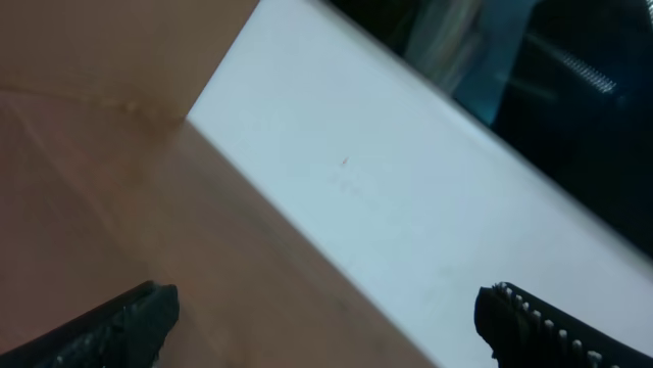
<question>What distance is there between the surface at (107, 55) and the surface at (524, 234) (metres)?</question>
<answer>Best guess: 0.735 m.</answer>
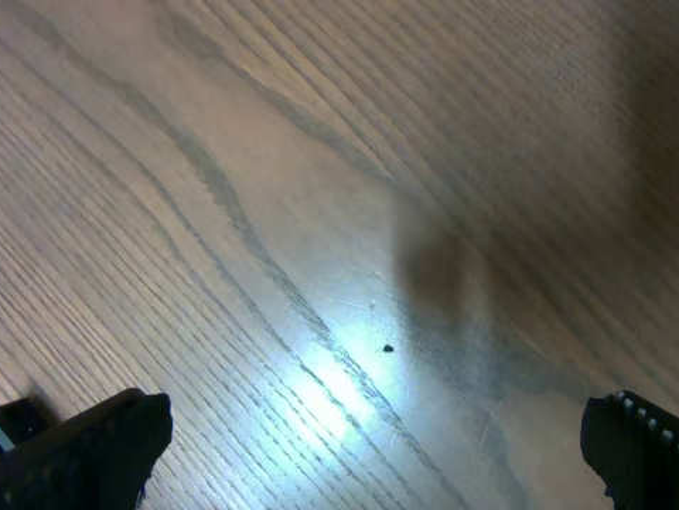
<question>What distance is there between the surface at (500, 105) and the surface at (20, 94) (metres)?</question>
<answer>Best guess: 0.241 m.</answer>
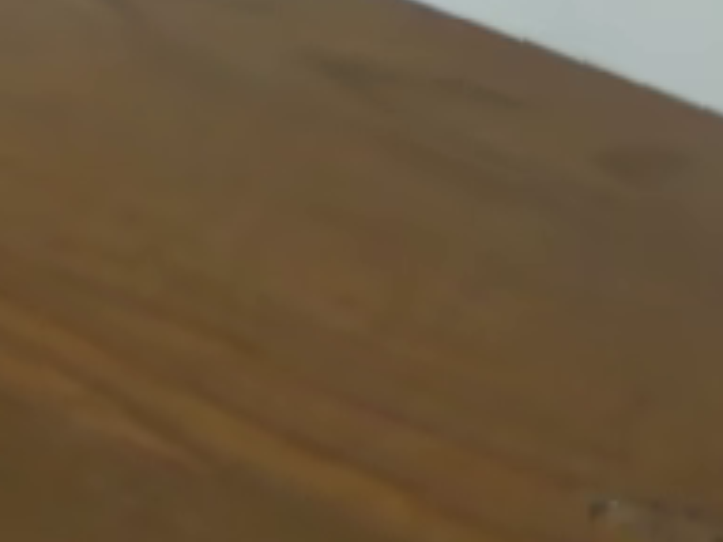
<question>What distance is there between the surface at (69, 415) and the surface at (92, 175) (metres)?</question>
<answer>Best guess: 0.115 m.</answer>
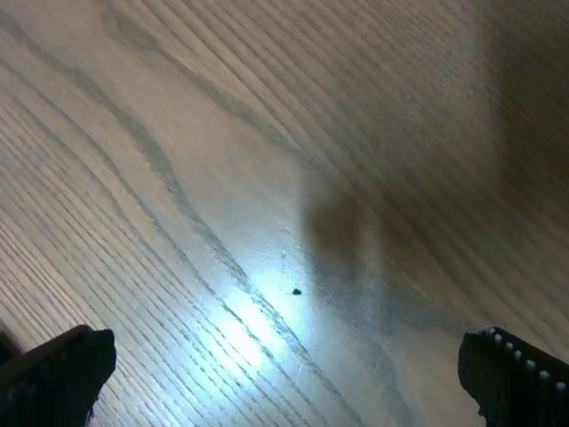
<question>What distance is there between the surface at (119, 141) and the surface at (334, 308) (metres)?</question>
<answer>Best guess: 0.150 m.</answer>
